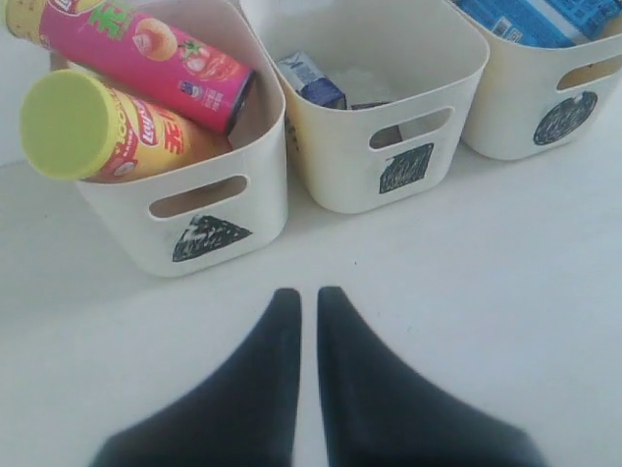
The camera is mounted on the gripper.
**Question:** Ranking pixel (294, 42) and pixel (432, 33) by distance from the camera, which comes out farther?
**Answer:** Pixel (294, 42).

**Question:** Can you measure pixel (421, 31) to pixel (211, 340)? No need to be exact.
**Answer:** Approximately 14 inches.

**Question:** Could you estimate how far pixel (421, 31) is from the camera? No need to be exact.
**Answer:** Approximately 19 inches.

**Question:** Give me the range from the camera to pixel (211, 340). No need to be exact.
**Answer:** Approximately 17 inches.

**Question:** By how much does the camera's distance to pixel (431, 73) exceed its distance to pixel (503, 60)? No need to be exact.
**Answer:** Approximately 3 inches.

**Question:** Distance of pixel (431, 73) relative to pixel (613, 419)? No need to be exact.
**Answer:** Approximately 14 inches.

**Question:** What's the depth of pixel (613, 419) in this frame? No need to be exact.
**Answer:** Approximately 14 inches.

